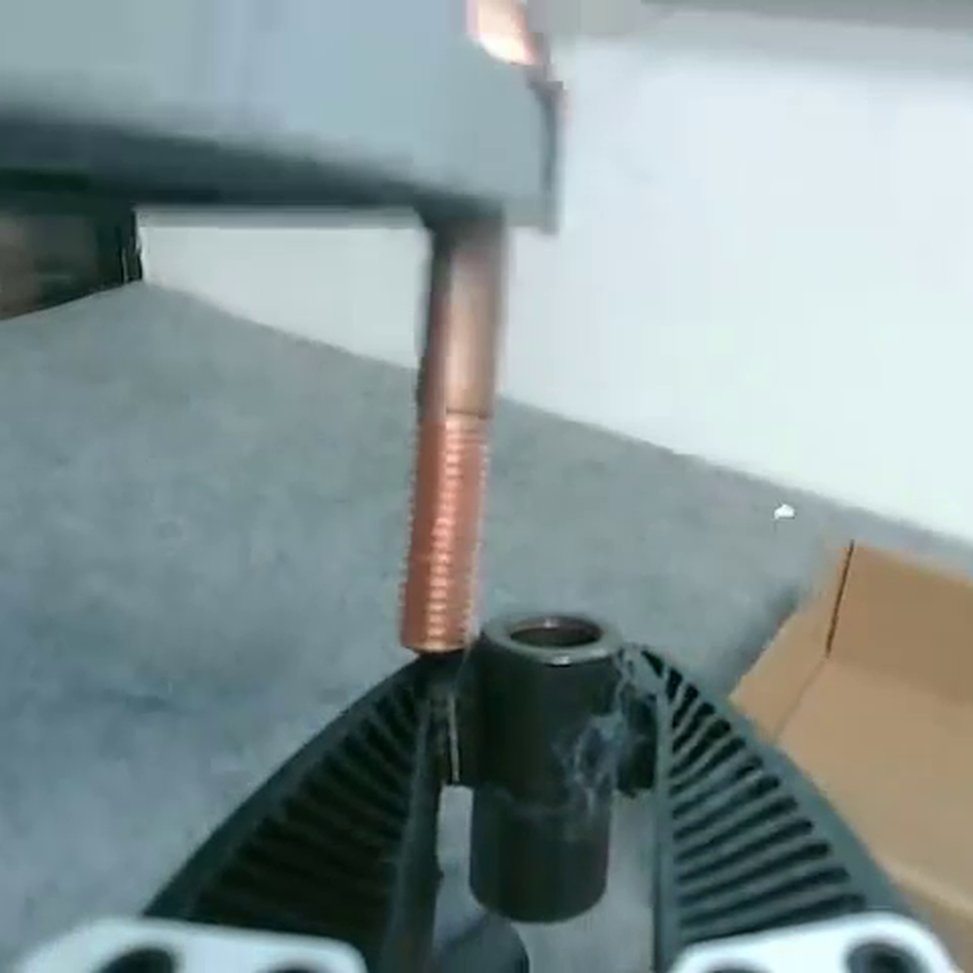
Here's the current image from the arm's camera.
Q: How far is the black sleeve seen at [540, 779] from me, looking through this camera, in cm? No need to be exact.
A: 11
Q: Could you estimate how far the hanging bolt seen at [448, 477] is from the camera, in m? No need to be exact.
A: 0.12
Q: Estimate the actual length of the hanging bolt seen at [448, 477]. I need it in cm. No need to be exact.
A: 5
